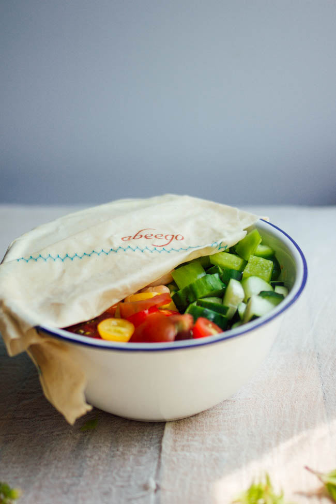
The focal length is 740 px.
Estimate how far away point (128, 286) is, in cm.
54.0
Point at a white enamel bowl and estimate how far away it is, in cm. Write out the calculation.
Location: (183, 361)
Edge pixels: (90, 402), (305, 283)
Apparent span = sqrt((305 - 90)^2 + (402 - 283)^2) = 246 px
Actual span ≈ 16.5 cm
Distance = focal length * actual span / apparent span = 740 * 16.5 / 246 = 49.6 cm
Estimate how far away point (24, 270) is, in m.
0.552
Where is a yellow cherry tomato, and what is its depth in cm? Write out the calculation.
Location: (116, 330)
Edge pixels: (97, 327), (134, 331)
Apparent span = sqrt((134 - 97)^2 + (331 - 327)^2) = 37 px
Actual span ≈ 2.6 cm
Distance = focal length * actual span / apparent span = 740 * 2.6 / 37 = 52.0 cm
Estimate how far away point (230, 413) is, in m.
0.553
